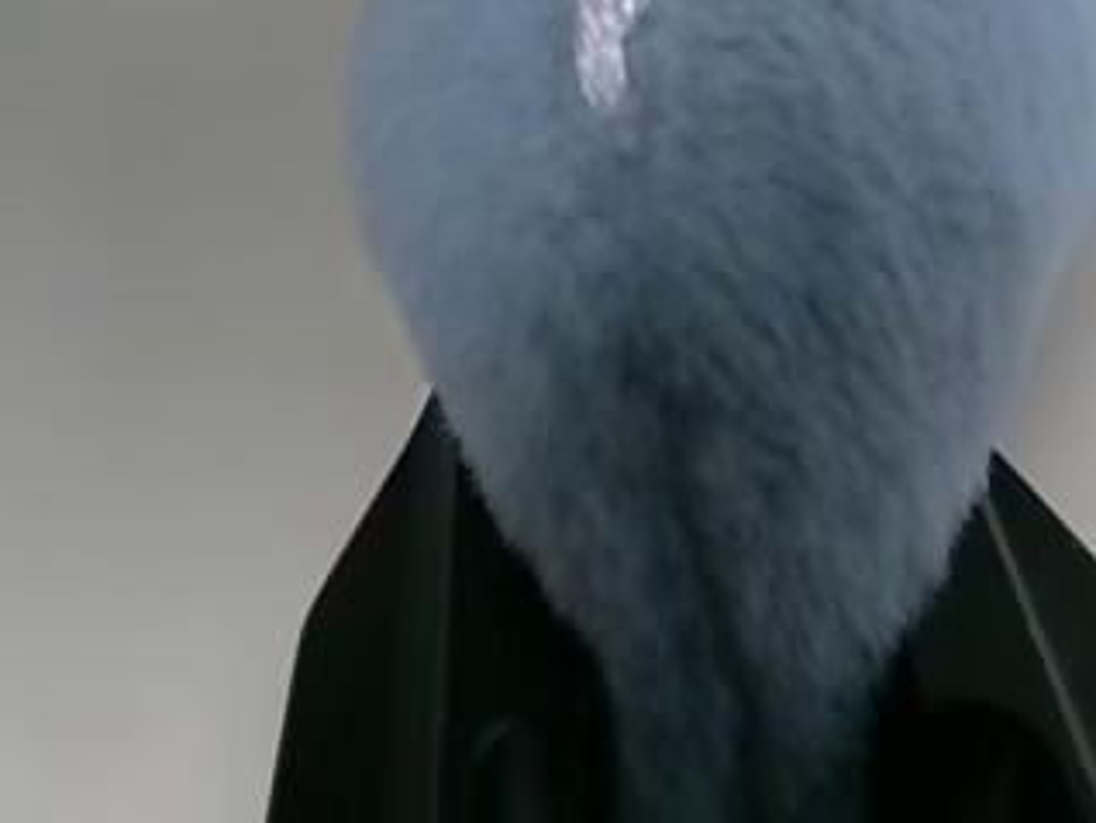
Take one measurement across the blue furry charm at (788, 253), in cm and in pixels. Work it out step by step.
True size ≈ 3.7 cm
Edges: (349, 119), (1038, 329)
Size in the image = sqrt((1038 - 349)^2 + (329 - 119)^2) = 720 px
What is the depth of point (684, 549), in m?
0.062
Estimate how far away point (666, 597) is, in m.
0.062
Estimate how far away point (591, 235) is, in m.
0.063
